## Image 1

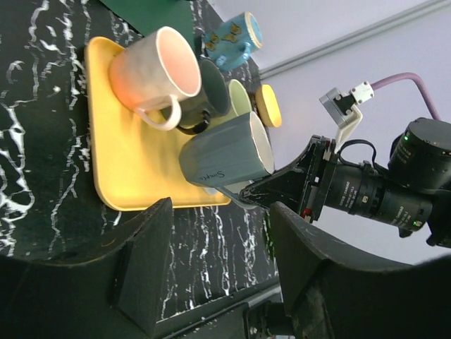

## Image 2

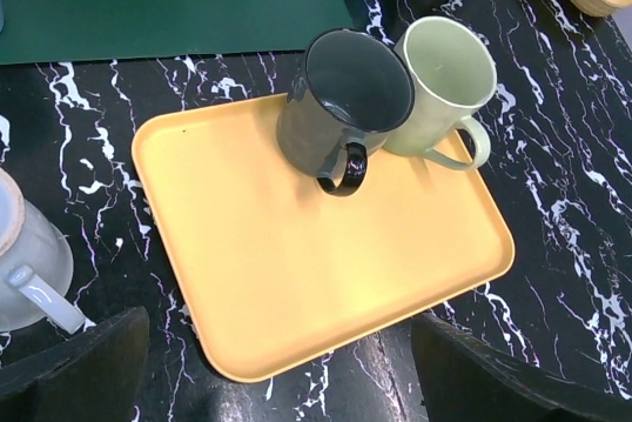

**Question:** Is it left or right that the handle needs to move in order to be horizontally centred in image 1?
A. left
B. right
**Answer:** B

